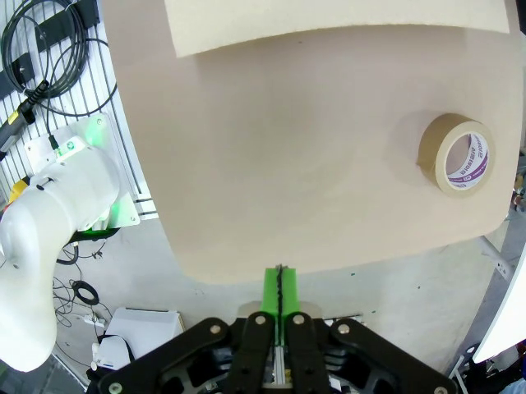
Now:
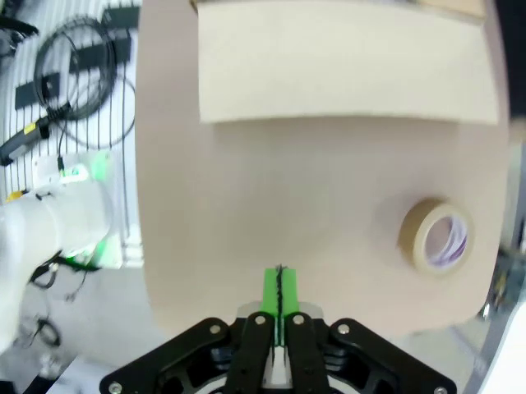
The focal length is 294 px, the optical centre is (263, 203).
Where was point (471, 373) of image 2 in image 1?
[493, 271]
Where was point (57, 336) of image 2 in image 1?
[94, 295]
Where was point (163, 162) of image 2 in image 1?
[156, 117]
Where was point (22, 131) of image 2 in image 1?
[7, 122]
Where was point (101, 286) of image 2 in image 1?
[125, 240]
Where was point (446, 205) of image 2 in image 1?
[465, 123]
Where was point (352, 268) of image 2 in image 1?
[372, 193]
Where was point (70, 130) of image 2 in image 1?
[54, 105]
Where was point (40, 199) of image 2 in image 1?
[42, 188]
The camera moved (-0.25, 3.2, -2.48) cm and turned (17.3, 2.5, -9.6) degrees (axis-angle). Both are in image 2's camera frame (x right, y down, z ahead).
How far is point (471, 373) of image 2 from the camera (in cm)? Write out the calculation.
Match in image 1: (493, 271)
Lens distortion: too large to triangulate
Depth by eye ≈ 144.8 cm
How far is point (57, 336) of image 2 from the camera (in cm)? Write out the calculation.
Match in image 1: (94, 295)
Lens distortion: too large to triangulate
Depth by eye ≈ 149.2 cm
